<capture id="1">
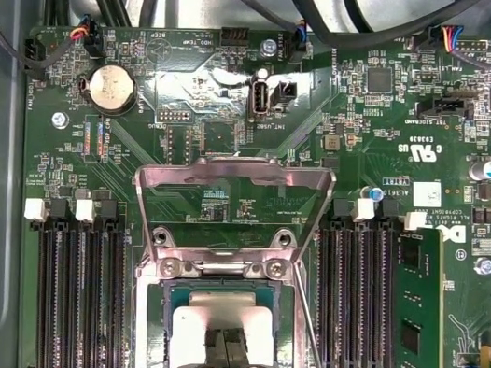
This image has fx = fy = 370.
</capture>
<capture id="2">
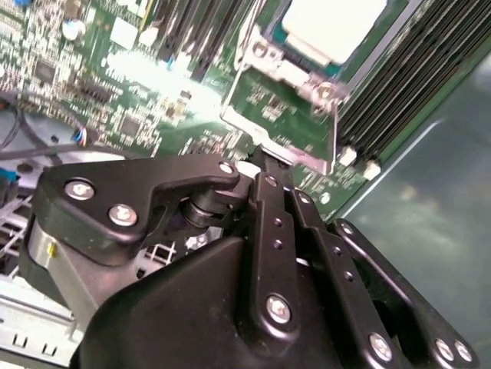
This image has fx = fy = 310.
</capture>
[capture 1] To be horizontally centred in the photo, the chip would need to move left.
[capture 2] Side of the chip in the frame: left.
